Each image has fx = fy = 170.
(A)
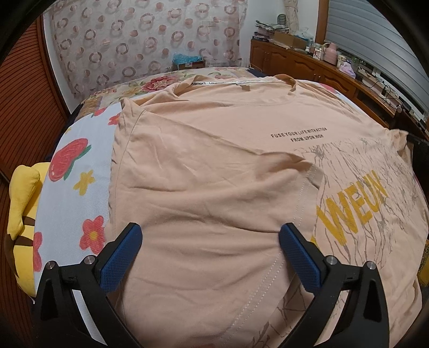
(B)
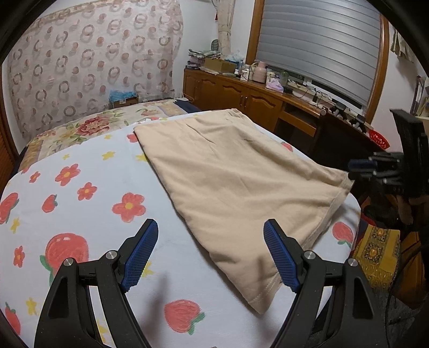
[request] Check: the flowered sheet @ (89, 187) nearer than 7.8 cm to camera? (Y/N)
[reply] N.
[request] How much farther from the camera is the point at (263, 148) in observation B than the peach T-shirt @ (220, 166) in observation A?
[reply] 12.6 cm.
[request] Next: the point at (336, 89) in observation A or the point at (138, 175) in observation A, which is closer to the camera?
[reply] The point at (138, 175) in observation A.
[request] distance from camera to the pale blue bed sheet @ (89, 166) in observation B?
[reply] 22.3 cm.
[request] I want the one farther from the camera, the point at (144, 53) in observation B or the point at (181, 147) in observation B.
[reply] The point at (144, 53) in observation B.
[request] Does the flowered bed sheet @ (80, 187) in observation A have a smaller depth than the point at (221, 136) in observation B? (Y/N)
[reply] Y.
